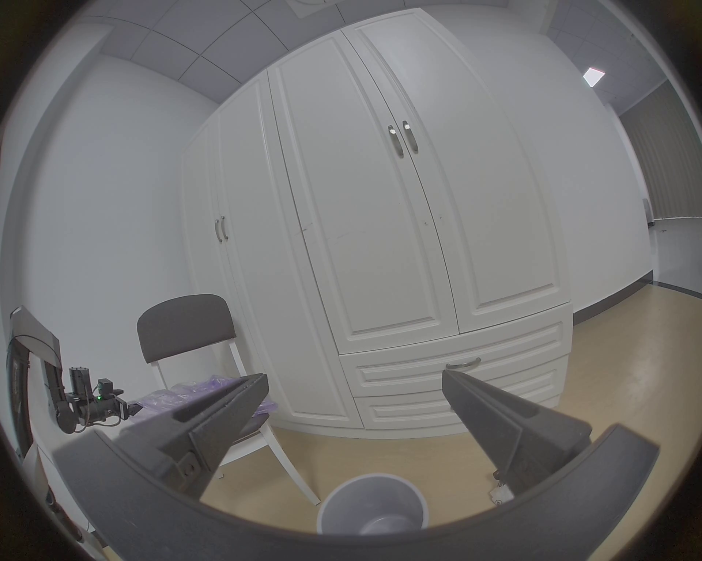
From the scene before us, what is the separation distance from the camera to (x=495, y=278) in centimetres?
45.2

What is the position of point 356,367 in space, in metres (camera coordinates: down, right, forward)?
(0.300, 0.022, 0.620)

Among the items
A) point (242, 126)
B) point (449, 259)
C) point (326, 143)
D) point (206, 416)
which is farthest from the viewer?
point (242, 126)

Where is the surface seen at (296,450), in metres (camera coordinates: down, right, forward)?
(0.785, -0.250, 0.673)

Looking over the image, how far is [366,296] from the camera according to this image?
0.576 m

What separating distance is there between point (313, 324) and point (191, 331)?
0.478m

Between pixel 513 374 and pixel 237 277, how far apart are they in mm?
1094

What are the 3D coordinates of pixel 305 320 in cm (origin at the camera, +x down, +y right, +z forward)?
(14.2, -16.0, 65.8)

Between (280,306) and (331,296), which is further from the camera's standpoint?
(280,306)

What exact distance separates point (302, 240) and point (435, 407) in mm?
740

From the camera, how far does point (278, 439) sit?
754mm

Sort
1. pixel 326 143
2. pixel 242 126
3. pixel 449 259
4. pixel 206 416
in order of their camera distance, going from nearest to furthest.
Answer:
pixel 206 416 → pixel 449 259 → pixel 326 143 → pixel 242 126

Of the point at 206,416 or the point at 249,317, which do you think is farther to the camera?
the point at 249,317

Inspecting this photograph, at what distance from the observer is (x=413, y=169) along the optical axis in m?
0.479

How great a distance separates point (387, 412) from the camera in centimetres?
61.6

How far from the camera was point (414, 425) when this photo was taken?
0.591 m

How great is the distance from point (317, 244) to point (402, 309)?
0.334 meters

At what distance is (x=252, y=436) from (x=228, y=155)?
1065 millimetres

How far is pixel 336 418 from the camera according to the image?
69.6 cm

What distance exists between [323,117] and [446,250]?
1.986 ft

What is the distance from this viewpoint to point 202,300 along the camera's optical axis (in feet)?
2.048

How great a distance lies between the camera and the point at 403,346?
1.838 feet

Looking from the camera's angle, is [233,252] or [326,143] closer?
[326,143]
